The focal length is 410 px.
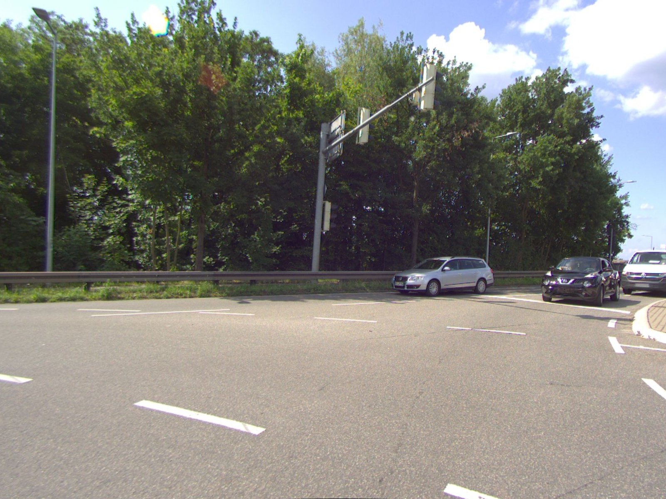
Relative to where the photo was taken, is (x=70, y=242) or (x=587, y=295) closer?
(x=587, y=295)

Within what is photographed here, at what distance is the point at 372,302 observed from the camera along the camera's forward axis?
462 inches

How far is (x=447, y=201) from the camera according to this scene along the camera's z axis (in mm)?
25686

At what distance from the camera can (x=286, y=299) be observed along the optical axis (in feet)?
40.8

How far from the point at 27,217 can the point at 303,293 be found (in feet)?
35.6

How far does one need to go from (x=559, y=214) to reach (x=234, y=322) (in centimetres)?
2954

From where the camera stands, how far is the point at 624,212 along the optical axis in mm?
34834

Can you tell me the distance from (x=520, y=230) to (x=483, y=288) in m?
15.2

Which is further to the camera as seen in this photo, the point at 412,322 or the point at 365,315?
the point at 365,315

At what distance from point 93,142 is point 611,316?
25.6 m

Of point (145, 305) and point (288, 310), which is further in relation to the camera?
point (145, 305)

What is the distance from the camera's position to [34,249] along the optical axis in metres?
16.1

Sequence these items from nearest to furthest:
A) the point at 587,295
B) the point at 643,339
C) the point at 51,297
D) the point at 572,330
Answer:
1. the point at 643,339
2. the point at 572,330
3. the point at 51,297
4. the point at 587,295

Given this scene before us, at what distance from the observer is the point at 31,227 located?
51.0 feet

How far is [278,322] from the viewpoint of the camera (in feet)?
27.0

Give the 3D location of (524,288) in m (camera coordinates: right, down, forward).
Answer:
(8.58, 1.69, 18.11)

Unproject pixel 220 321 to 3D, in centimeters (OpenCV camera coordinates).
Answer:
(-225, 138, 824)

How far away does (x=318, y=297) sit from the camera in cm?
1307

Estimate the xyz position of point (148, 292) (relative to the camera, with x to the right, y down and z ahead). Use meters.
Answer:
(-5.79, 1.30, 13.02)

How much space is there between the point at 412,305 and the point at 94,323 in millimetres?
7579

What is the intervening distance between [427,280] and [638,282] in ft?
31.1

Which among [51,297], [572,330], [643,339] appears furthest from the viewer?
[51,297]

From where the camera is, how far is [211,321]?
323 inches
